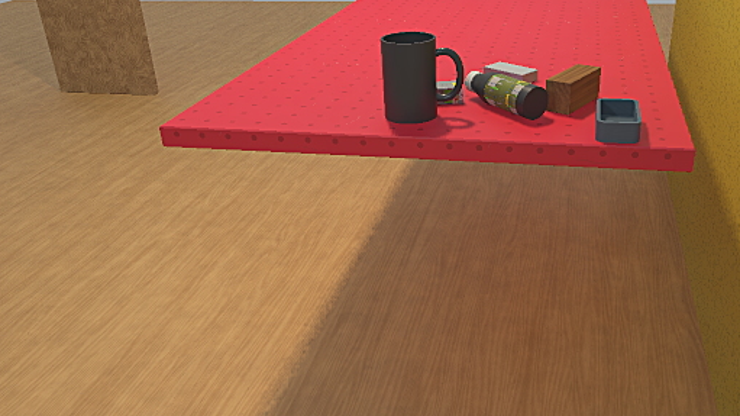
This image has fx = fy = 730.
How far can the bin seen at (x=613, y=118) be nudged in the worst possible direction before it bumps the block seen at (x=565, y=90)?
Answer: 1.4 in
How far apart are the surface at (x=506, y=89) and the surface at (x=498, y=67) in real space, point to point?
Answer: 7.2 in
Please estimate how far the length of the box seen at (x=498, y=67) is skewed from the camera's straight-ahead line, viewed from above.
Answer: 39 deg
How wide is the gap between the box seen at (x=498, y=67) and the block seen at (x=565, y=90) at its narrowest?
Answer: 3.3 in
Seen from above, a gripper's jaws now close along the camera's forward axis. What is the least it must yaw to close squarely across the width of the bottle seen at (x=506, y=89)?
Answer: 60 deg
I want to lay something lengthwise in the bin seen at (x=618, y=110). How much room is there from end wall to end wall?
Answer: 3.5 in
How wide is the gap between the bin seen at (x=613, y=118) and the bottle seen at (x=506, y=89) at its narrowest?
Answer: 2.4 in
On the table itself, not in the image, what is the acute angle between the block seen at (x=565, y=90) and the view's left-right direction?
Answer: 50 deg
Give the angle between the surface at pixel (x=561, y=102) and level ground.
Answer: 90 deg
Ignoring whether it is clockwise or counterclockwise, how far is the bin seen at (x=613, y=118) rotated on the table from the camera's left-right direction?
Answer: 74 deg
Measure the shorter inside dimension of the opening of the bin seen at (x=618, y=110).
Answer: 1.7 in
